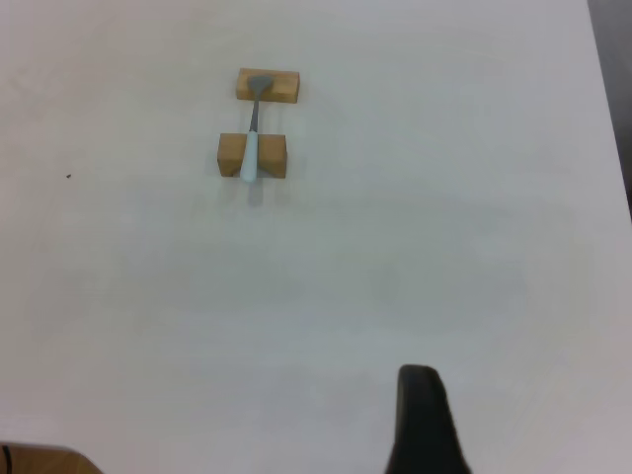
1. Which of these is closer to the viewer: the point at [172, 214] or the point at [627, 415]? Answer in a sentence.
Comparing the point at [172, 214] with the point at [627, 415], the nearer to the camera is the point at [627, 415].
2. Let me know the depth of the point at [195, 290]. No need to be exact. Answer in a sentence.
The distance from the camera to the point at [195, 290] is 497 mm.
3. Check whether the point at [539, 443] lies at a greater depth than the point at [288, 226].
nope
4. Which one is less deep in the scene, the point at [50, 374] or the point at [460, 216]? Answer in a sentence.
Comparing the point at [50, 374] with the point at [460, 216], the nearer to the camera is the point at [50, 374].
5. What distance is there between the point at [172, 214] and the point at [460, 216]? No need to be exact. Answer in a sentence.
The straight-line distance between the point at [172, 214] and the point at [460, 216] is 255 mm.
